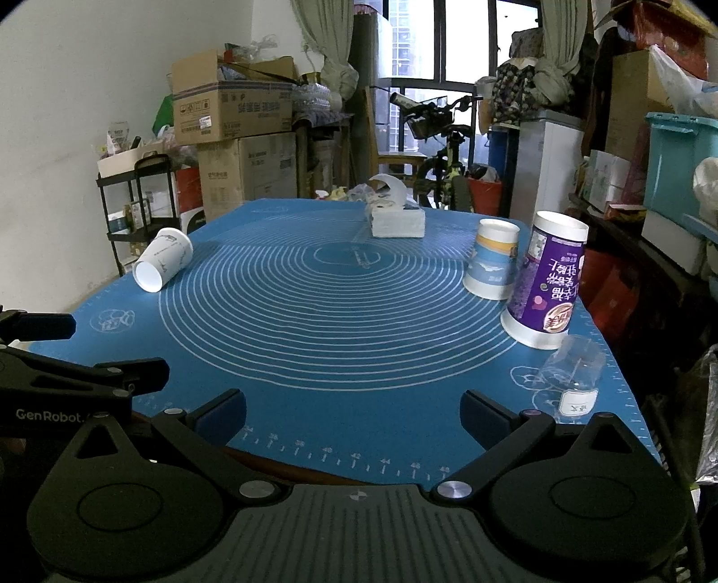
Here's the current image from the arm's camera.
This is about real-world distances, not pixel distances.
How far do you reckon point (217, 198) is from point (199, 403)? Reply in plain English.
Point (199, 403) lies at a distance from point (217, 198) of about 119.7cm.
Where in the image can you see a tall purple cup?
(547, 280)
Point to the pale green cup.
I don't see a pale green cup.
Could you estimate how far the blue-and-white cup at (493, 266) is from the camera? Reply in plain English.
From where the picture was taken, the blue-and-white cup at (493, 266) is about 36.6cm away.
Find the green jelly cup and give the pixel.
I don't see a green jelly cup.
